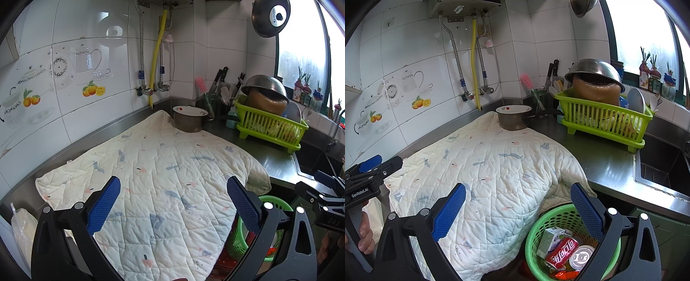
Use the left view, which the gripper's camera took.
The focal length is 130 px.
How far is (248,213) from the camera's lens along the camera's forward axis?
0.226 feet

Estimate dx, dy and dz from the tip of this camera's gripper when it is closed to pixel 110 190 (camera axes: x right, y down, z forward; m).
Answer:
(-0.051, 0.007, -0.037)

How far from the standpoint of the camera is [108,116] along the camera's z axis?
496 mm

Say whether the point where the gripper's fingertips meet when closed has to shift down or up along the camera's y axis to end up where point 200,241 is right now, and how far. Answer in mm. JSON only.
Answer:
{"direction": "down", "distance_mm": 201}

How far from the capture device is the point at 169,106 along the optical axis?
0.83m

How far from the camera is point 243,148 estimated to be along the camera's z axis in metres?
0.56

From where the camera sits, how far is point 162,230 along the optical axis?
26.5cm

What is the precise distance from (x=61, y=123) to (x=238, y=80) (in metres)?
0.98

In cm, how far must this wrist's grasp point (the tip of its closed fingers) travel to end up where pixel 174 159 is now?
36.4

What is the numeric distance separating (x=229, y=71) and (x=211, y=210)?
83.6 cm

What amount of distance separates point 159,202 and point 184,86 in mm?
657

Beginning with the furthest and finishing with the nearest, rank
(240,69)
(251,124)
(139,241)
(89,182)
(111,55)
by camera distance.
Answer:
(240,69)
(251,124)
(111,55)
(89,182)
(139,241)

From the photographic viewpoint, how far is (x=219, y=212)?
0.990 feet

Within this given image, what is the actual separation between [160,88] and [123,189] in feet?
1.74

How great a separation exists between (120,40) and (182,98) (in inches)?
20.13

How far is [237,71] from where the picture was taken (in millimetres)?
730

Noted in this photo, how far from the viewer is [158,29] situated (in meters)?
0.54

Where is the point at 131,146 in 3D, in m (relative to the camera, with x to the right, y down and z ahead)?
(-0.183, 0.030, 0.561)

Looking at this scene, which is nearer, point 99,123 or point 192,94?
point 99,123

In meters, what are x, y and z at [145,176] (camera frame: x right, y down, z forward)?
(-0.093, 0.120, 0.419)

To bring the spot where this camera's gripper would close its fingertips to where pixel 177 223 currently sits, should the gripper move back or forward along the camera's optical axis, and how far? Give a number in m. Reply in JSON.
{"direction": "forward", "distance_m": 0.153}

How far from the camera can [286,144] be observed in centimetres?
48.3

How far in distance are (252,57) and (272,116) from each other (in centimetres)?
45.4

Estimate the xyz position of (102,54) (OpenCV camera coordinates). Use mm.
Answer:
(-265, -316, 371)

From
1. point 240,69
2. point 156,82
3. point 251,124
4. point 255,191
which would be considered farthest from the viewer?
point 240,69

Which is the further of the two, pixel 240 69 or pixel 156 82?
pixel 240 69
